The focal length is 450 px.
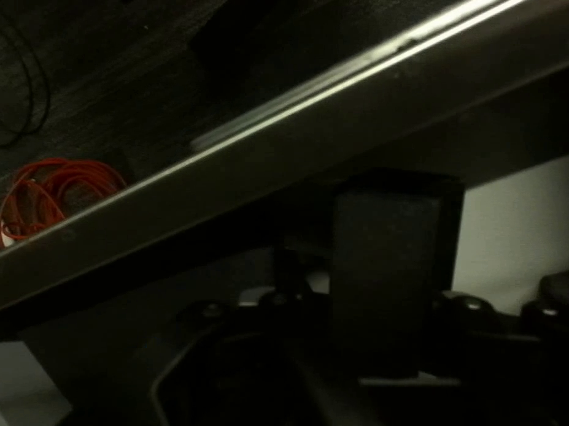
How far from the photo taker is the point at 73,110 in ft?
3.621

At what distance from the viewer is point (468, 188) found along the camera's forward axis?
0.181 metres

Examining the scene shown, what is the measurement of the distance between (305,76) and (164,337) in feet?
3.031

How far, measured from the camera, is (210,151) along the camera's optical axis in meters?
0.120

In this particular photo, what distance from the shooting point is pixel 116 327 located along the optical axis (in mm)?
188

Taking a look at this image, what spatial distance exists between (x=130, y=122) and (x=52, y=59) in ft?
0.796

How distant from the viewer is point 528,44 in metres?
0.100

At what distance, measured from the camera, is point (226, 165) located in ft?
0.390

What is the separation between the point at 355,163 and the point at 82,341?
0.143 metres

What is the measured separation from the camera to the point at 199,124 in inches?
41.53

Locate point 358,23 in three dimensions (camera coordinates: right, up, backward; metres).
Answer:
(0.147, 0.382, -0.924)

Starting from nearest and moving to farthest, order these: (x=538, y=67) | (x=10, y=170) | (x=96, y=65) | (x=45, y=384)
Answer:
(x=538, y=67) → (x=45, y=384) → (x=96, y=65) → (x=10, y=170)

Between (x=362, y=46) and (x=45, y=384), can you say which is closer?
(x=45, y=384)

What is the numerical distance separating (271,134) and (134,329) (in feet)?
0.194

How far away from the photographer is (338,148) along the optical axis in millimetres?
113

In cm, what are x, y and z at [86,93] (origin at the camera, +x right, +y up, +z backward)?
(-48.7, 29.4, -108.2)

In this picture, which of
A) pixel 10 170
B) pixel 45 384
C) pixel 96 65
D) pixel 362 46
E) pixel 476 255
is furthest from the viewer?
pixel 10 170

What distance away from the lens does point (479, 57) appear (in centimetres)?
10.2

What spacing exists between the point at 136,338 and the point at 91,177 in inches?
44.40

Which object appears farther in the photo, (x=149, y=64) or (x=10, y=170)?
(x=10, y=170)

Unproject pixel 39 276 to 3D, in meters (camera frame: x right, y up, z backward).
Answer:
(-0.081, -0.021, -0.144)

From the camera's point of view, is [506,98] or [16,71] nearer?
[506,98]

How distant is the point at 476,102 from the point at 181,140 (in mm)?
1026
